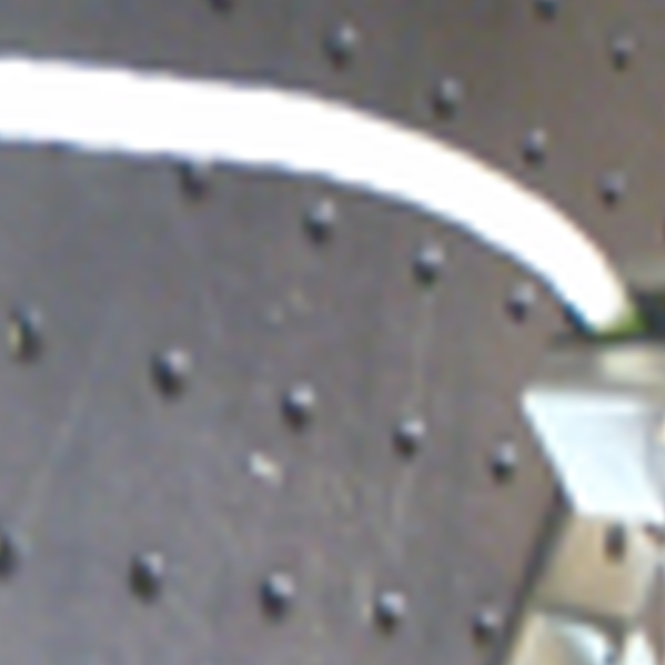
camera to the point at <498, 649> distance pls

0.201 m

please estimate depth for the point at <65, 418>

0.153 m

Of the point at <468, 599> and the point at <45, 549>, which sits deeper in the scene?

the point at <468, 599>

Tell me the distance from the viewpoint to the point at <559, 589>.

0.209 m

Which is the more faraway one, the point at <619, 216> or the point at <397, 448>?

the point at <619, 216>

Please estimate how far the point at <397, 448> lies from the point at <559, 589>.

0.044 m

